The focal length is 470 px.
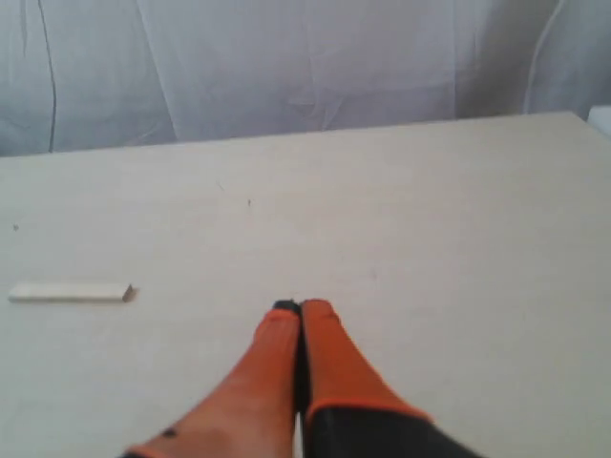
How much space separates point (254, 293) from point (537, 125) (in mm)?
454

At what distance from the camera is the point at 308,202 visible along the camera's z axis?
518 millimetres

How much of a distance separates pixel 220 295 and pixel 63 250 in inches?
7.62

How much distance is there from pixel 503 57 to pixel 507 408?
56.5 cm

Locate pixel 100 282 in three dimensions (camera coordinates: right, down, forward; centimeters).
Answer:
(-18.7, 6.8, 43.5)

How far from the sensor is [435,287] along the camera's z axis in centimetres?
39.1

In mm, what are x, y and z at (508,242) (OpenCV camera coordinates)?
(185, 31, 430)

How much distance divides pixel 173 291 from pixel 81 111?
0.50 metres

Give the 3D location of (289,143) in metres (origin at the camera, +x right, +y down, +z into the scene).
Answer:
(-0.020, -0.091, 0.653)

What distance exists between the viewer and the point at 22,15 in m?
0.69

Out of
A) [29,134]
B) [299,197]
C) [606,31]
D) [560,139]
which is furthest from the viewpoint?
[29,134]

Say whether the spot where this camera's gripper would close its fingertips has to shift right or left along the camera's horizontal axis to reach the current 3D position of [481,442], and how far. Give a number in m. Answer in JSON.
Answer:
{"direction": "right", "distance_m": 0.105}

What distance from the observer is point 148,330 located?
380mm

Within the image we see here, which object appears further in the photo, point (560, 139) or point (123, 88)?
point (123, 88)

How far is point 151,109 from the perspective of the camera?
77.2 cm

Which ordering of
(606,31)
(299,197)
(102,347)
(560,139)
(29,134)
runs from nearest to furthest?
(102,347) → (299,197) → (560,139) → (606,31) → (29,134)

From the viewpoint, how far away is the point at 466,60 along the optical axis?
71.0cm

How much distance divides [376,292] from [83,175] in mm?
440

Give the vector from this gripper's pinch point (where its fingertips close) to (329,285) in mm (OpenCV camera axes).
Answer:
(23, 34, 284)

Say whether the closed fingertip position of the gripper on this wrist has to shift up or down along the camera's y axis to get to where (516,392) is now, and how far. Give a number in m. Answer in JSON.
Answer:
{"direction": "down", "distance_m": 0.086}

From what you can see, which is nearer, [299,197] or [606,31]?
[299,197]

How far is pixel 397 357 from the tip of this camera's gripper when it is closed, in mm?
237

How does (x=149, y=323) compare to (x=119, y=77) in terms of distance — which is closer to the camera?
(x=149, y=323)

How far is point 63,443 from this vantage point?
0.30m

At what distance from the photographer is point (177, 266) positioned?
44.4 cm

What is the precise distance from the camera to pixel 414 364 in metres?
0.33

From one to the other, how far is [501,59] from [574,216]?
1.128 ft
